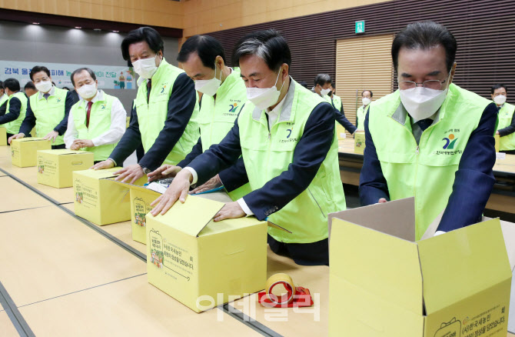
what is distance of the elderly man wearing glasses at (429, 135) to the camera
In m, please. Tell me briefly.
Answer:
Close to 1.73 m.
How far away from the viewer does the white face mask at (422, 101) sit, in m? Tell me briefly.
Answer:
The depth is 1.66 m.
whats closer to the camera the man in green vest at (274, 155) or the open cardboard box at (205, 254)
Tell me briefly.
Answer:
I'd say the open cardboard box.
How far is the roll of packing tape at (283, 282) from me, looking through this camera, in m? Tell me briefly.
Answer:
1.57 m, roughly.
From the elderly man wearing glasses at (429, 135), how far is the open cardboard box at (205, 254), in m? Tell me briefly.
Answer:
Around 0.71 m, point to point.
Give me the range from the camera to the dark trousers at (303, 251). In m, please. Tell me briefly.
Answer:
Roughly 1.86 m.
